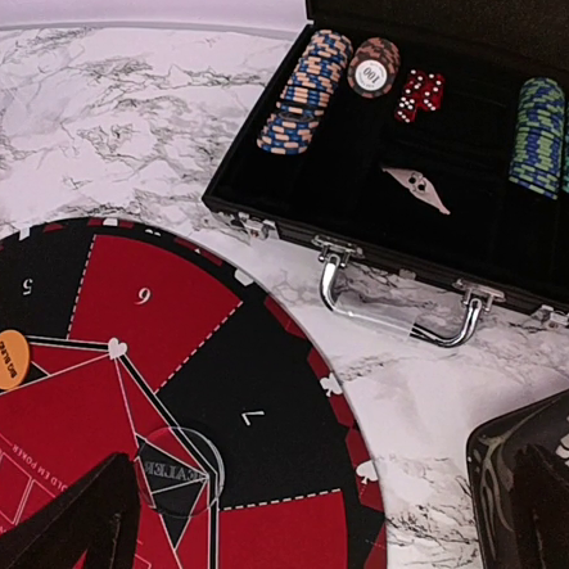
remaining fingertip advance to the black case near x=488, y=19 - 30 cm.
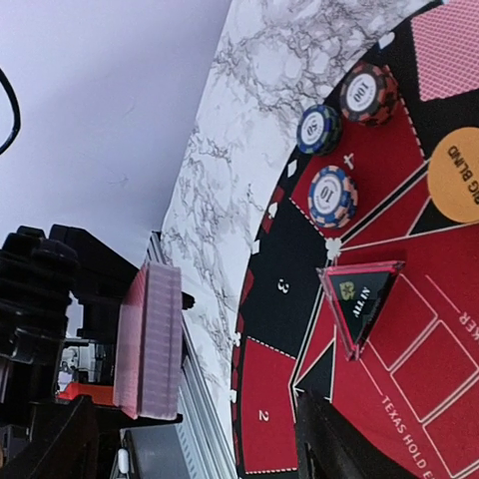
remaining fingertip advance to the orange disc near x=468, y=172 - 7 cm.
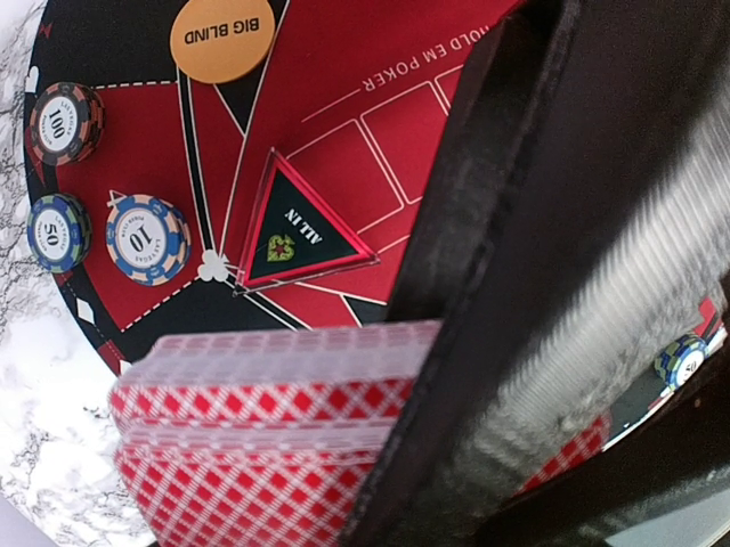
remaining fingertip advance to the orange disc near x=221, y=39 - 11 cm.
